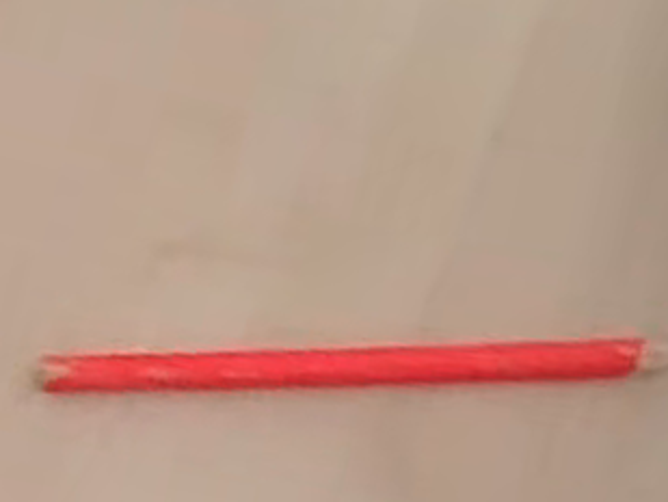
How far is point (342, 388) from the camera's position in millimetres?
442

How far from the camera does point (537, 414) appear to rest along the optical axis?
1.410 ft

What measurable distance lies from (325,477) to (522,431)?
2.12 inches

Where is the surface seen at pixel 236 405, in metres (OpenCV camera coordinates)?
(-0.026, 0.041, 0.447)

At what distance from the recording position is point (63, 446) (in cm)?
45.4

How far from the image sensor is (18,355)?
45.9 centimetres

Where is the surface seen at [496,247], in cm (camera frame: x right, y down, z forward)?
(4.2, -0.1, 44.3)

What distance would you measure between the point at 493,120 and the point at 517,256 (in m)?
0.036

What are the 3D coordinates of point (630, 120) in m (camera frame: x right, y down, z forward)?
(0.076, -0.033, 0.436)

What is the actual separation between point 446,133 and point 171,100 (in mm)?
73

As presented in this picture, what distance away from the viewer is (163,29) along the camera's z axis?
45.4 cm

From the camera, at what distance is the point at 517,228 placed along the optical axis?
0.442m

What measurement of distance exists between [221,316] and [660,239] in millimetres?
116

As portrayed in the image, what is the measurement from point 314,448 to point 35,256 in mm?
91

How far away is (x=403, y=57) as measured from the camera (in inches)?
17.43

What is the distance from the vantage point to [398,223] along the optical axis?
1.458 feet

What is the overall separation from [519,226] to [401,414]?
0.190ft

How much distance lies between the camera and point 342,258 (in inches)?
17.55
